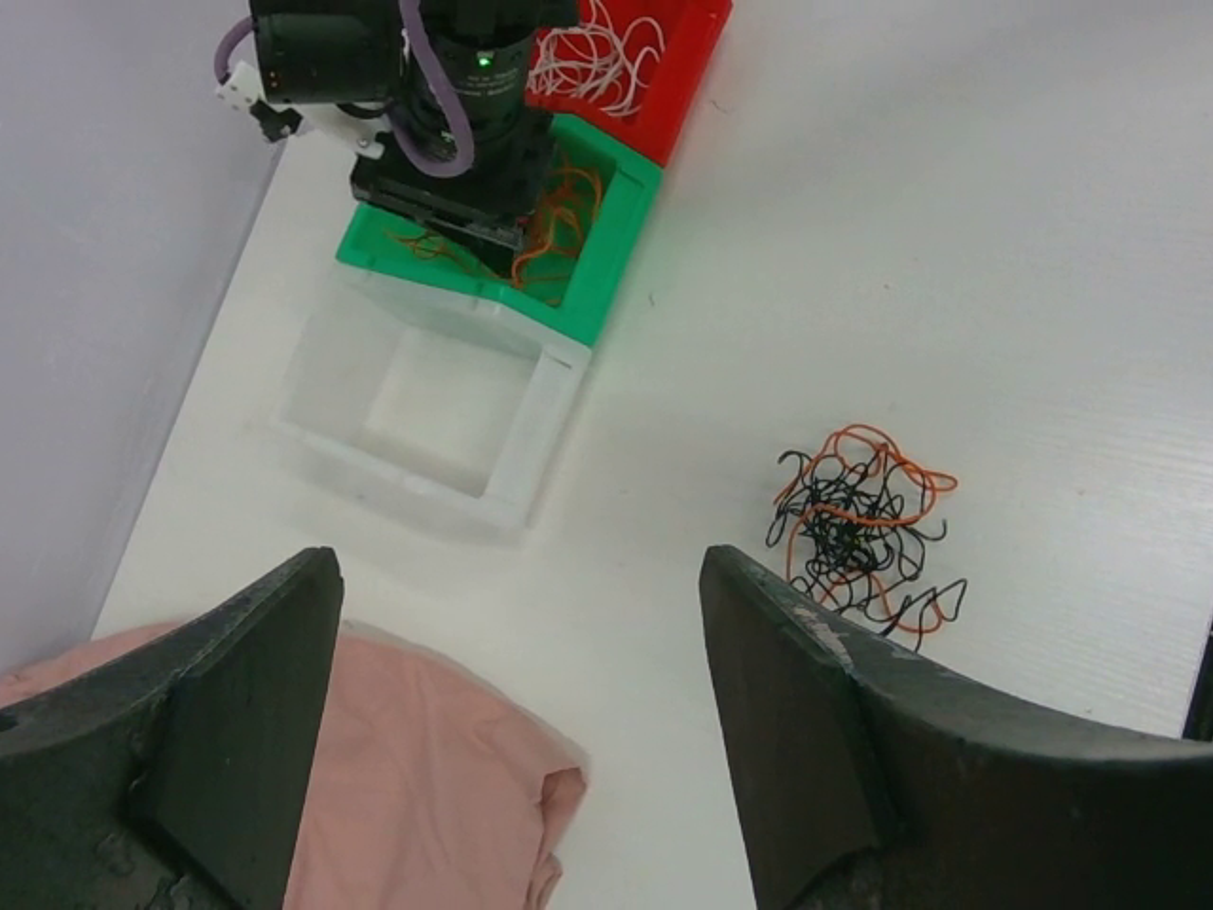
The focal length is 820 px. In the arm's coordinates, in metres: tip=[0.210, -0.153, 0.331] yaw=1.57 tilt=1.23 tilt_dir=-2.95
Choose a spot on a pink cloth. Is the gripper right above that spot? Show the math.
Pink cloth: pixel (446, 782)
Where the gripper would land: (829, 656)
Gap right in the image ~ -0.214 m
Gap up in the image ~ -0.064 m
Image right, in the arm's axes = (cos(yaw), sin(yaw)) = (cos(1.57), sin(1.57)) = (0.001, 1.000)
Image up, in the arm's axes = (-sin(yaw), cos(yaw)) = (-1.000, 0.001)
Move = gap right * image right + gap up * image up = -0.214 * (0.001, 1.000) + (-0.064) * (-1.000, 0.001) = (0.064, -0.214) m
Target = tip + move = (0.210, -0.153) + (0.064, -0.214) = (0.274, -0.367) m
Distance to move = sqrt(0.064**2 + (-0.214)**2) = 0.223 m
Lined up (within 0.02 m)? 0.223 >= 0.02, so no
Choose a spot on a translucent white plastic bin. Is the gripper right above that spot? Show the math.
Translucent white plastic bin: pixel (429, 397)
Where the gripper would land: (829, 656)
Gap right in the image ~ -0.246 m
Gap up in the image ~ 0.187 m
Image right, in the arm's axes = (cos(yaw), sin(yaw)) = (cos(1.57), sin(1.57)) = (0.001, 1.000)
Image up, in the arm's axes = (-sin(yaw), cos(yaw)) = (-1.000, 0.001)
Move = gap right * image right + gap up * image up = -0.246 * (0.001, 1.000) + 0.187 * (-1.000, 0.001) = (-0.187, -0.246) m
Target = tip + move = (0.210, -0.153) + (-0.187, -0.246) = (0.023, -0.399) m
Distance to move = sqrt((-0.187)**2 + (-0.246)**2) = 0.309 m
Lined up (within 0.02 m)? 0.309 >= 0.02, so no
